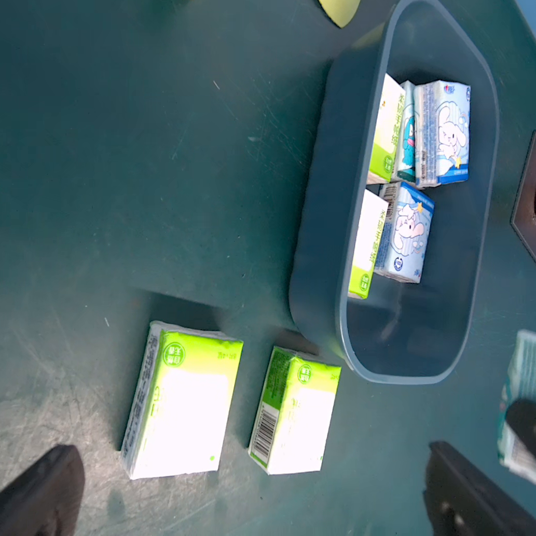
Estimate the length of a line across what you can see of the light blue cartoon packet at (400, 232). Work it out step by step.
True size ≈ 7.4 cm
Edges: (392, 278), (410, 185)
Size in pixels = sqrt((410 - 392)^2 + (278 - 185)^2) = 95 px
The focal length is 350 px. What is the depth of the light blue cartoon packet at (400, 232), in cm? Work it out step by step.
Distance = focal length * true size / size in pixels = 350 * 7.4 / 95 = 27.3 cm
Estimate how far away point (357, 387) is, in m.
0.31
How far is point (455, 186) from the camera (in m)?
0.30
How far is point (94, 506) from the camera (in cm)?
18.8
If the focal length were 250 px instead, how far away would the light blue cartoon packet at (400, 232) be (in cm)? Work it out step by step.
Distance = focal length * true size / size in pixels = 250 * 7.4 / 95 = 19.5 cm
